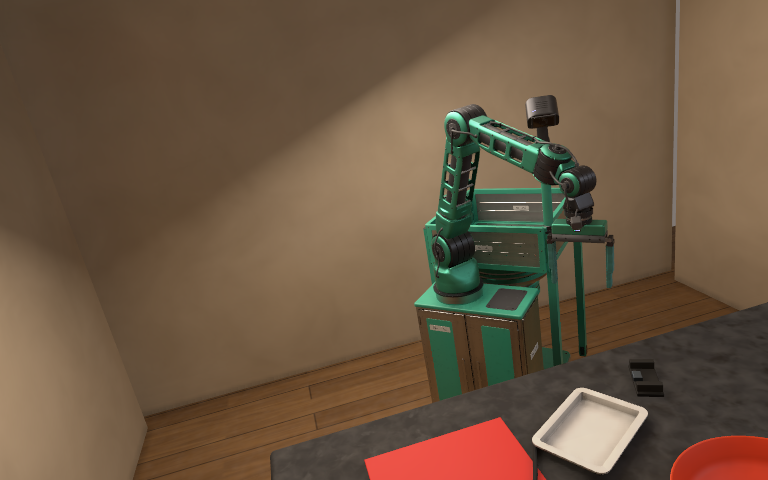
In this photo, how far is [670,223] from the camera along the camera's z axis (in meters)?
3.350

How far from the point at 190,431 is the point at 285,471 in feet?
5.381

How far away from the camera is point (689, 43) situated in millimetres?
2801

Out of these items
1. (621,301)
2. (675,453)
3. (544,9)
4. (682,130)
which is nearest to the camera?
(675,453)

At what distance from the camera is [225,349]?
113.44 inches

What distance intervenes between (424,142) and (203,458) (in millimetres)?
1919

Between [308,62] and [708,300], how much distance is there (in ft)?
8.551

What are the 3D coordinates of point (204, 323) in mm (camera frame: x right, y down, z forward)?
(-964, 448, 2811)

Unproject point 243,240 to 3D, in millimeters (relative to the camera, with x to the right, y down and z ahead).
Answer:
(-733, 3, 2732)

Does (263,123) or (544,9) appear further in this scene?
(544,9)

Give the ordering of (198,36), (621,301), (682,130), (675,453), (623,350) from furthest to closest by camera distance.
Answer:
(621,301), (682,130), (198,36), (623,350), (675,453)

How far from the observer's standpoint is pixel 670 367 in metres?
1.416

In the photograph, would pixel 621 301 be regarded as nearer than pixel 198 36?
No

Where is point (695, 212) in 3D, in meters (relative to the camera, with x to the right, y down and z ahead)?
(1.806, -0.159, 3.036)

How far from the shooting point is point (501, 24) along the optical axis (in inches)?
107.36

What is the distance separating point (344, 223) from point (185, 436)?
1356mm

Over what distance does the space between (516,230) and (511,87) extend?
130.3cm

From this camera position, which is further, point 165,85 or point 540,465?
point 165,85

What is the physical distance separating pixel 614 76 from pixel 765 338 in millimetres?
1934

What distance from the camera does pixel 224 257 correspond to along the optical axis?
2.734 metres

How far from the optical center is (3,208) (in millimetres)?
1862

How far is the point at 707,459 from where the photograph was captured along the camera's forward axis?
1.067 metres

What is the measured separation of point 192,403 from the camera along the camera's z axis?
2923mm
